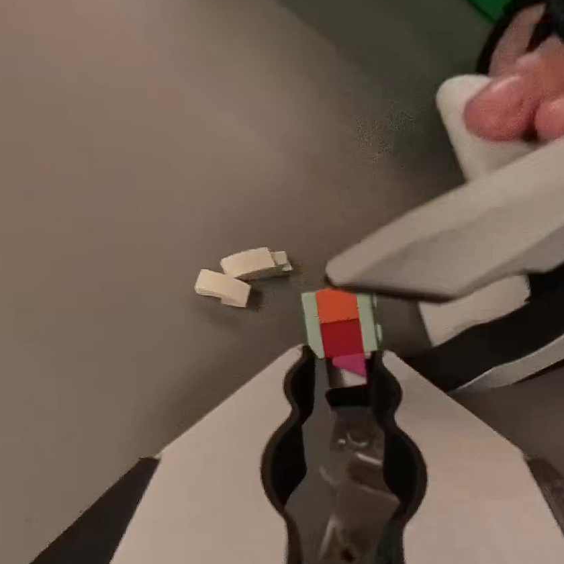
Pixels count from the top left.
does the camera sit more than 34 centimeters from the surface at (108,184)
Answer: Nope
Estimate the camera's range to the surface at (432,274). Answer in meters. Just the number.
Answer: 0.113
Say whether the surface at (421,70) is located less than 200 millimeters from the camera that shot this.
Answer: Nope
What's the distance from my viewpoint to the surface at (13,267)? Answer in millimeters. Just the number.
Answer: 168
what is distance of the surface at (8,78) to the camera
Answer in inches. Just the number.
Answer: 8.1
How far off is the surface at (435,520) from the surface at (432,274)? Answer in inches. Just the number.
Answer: 2.1
